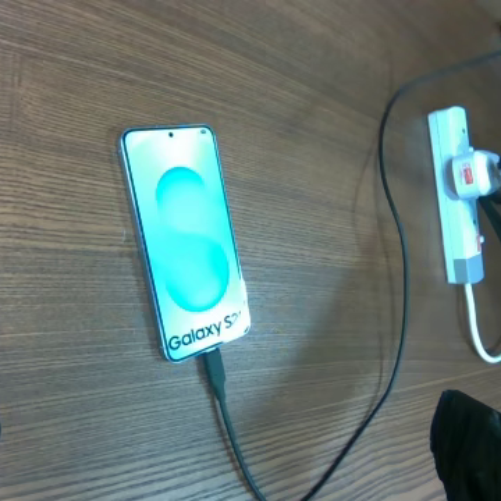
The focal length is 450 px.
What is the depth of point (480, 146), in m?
0.611
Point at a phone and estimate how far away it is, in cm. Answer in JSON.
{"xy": [170, 153], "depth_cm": 28.3}
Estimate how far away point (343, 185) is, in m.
0.409
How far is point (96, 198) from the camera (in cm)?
26.0
